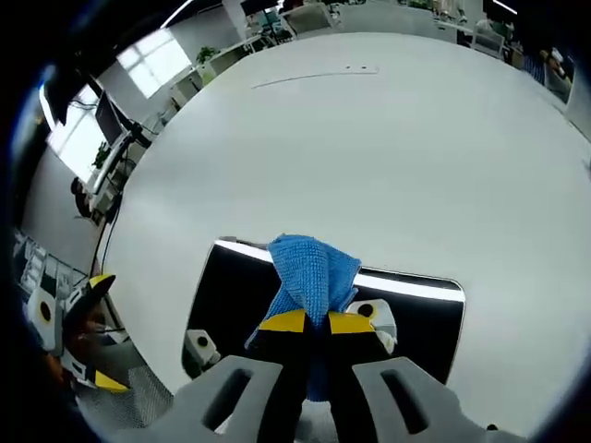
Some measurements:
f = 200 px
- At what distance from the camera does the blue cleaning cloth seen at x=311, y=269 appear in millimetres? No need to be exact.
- I'd estimate 105 mm.
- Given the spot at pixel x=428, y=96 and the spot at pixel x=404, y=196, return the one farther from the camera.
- I'd go with the spot at pixel x=428, y=96.
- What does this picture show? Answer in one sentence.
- My gripper is holding a blue cloth over a dark, shiny rectangular object on a large white table in an office.
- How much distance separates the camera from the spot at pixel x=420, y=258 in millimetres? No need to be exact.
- It's about 130 mm away.
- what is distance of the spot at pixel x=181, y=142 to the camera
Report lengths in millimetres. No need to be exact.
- The depth is 364 mm.
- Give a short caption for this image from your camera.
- Gripper holding a blue cloth over a dark, glossy surface
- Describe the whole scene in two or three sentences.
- My gripper, with yellow-tipped fingers, holds a blue cloth above a dark, glossy rectangular object that reflects a strip of light. The object rests on a large white table, and another gripper with yellow parts is visible at the left. Around the table is an office with windows, desks, monitors, plants and some people.
